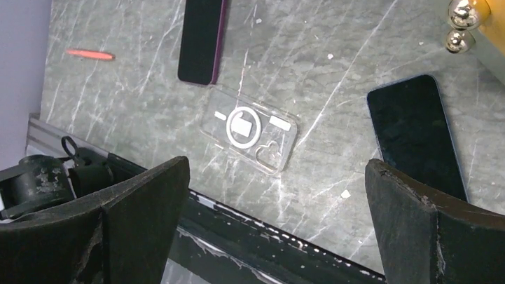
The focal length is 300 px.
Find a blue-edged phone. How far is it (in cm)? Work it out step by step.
Position in the image: (414, 134)
Edges: (382, 154), (450, 136)
Apparent span = √((450 - 382)² + (154 - 136)²) = 70 px
Physical span ≈ 6.8 cm
Depth = focal length × physical span / apparent span = 300 × 6.8 / 70 = 29.1 cm
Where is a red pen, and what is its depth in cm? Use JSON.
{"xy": [89, 54], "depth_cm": 55.7}
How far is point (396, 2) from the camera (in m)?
0.322
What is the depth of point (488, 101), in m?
0.286
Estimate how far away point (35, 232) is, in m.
0.059
